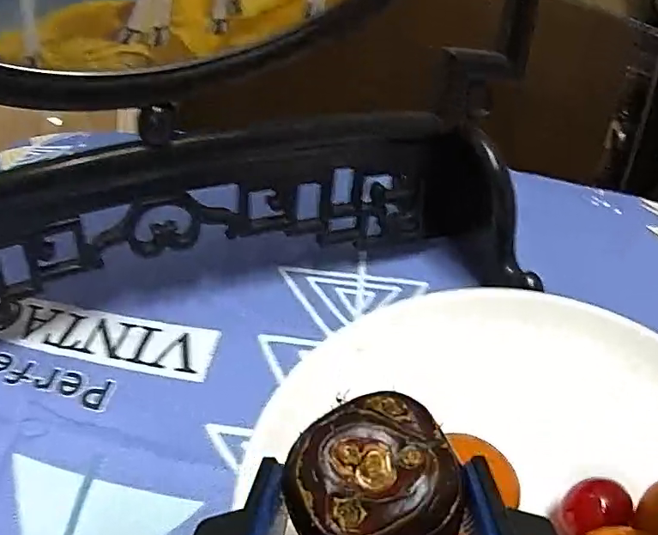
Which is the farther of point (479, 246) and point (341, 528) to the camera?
point (479, 246)

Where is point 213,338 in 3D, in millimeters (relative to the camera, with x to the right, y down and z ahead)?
(-58, 35, 258)

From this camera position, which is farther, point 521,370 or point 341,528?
point 521,370

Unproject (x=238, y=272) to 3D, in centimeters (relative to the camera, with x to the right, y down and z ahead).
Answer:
(-5.3, 0.2, 30.3)

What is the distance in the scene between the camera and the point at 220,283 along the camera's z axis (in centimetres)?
29.4

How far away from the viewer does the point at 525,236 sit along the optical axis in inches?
14.45

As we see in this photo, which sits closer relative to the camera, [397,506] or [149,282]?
[397,506]

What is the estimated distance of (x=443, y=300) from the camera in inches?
9.46

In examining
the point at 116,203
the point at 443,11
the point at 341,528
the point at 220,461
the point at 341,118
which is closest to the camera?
the point at 341,528

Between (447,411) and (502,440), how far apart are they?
2.8 centimetres

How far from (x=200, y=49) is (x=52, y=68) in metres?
0.06

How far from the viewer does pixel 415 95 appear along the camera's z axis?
94.4 centimetres

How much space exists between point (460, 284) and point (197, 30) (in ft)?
0.68

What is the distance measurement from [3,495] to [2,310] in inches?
3.75

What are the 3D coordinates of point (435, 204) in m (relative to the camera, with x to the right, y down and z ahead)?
(0.064, -0.039, 0.316)

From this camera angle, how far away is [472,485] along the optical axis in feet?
0.33

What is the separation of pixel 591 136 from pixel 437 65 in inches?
31.79

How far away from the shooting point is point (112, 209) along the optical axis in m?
0.24

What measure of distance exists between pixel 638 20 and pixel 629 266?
81.7cm

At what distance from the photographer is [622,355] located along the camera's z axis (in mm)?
237

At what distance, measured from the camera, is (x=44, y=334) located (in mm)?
248

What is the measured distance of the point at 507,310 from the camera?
24.6 centimetres

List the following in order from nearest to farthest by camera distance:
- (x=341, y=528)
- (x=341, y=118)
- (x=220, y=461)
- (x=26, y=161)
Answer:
(x=341, y=528) < (x=220, y=461) < (x=341, y=118) < (x=26, y=161)
